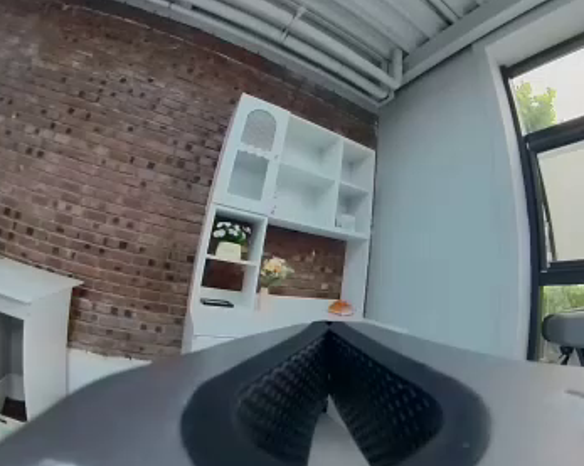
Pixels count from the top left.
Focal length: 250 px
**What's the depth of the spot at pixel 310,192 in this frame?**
approximately 1.72 m

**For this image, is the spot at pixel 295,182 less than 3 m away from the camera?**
yes

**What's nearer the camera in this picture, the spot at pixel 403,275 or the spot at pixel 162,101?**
the spot at pixel 162,101

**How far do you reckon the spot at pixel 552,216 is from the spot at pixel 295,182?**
approximately 1.68 m

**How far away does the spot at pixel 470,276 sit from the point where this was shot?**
approximately 1.24 m

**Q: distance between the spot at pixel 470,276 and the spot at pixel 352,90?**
approximately 1.71 m

